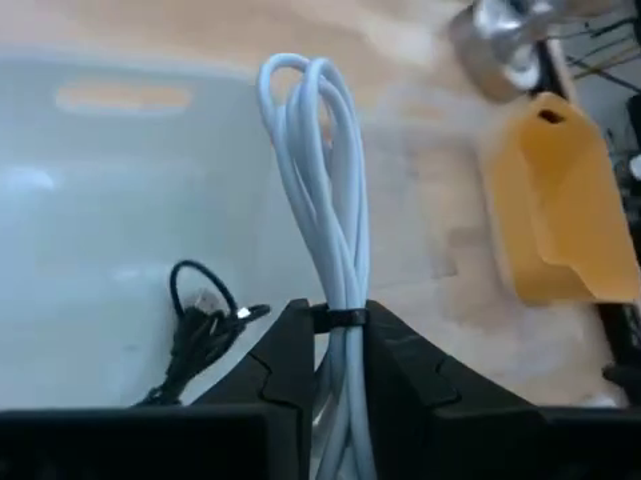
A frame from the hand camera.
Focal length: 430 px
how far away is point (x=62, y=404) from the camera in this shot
~18.0 centimetres
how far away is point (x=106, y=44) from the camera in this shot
~23.8 centimetres
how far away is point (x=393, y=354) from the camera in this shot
~7.6 centimetres
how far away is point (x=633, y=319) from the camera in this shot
~57.9 centimetres
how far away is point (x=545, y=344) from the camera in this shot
~47.2 centimetres
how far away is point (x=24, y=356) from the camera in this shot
~17.6 centimetres
